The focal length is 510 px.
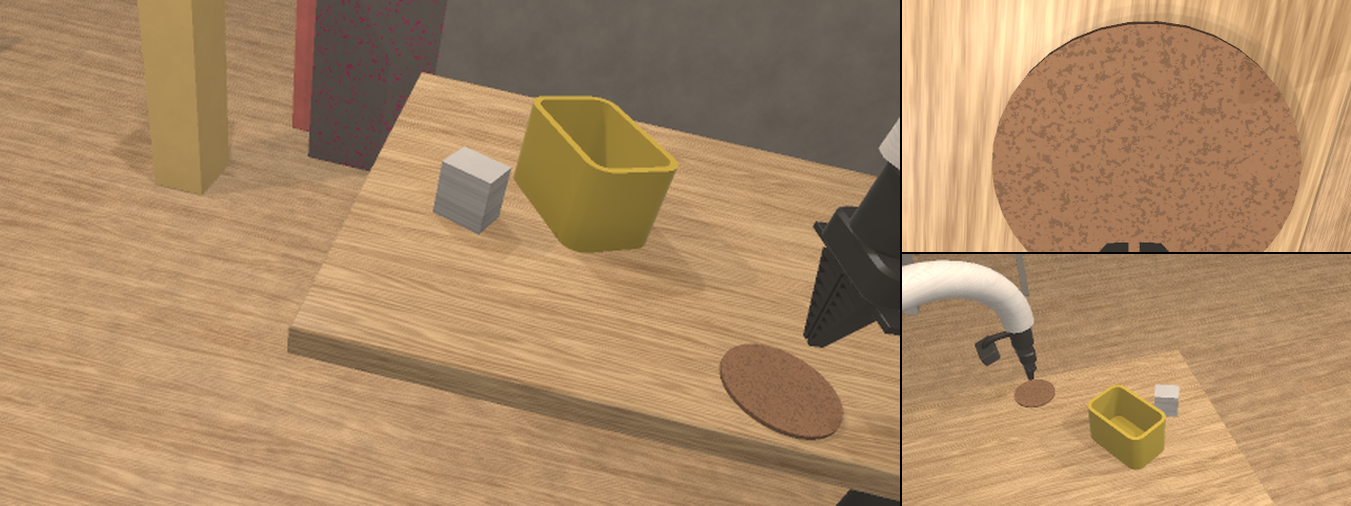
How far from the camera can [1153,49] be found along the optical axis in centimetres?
14.0

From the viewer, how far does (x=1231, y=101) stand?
0.146 m

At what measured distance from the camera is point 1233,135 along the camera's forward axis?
150 mm

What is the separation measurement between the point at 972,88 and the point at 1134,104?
49 mm

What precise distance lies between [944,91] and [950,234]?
0.050 metres

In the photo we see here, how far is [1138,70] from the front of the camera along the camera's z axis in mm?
143

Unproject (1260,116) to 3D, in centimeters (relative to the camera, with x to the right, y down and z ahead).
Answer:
(3.9, -0.3, 14.8)

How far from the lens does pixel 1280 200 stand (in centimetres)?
15.8

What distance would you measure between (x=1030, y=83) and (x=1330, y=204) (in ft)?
3.255

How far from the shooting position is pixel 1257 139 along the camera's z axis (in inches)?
5.93

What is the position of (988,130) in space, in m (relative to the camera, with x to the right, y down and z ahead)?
(-0.042, 0.001, 0.155)

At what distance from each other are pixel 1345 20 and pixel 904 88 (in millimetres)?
129

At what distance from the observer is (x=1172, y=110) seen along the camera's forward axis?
0.483ft

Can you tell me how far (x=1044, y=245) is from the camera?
0.166 meters

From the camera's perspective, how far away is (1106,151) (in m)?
0.153

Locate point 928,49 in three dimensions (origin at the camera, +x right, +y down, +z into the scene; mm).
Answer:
(-57, -22, 145)
